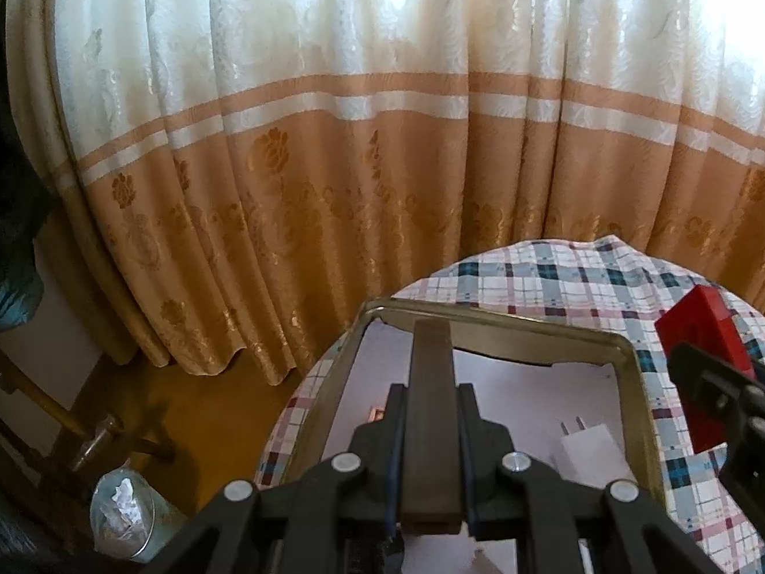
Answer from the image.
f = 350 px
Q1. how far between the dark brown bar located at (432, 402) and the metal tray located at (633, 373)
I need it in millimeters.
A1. 176 mm

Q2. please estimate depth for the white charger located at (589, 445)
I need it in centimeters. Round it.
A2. 19 cm

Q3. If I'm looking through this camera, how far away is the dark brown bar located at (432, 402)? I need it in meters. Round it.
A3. 0.10 m

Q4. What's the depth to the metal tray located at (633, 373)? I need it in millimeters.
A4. 210 mm

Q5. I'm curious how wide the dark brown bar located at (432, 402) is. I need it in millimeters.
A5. 15 mm

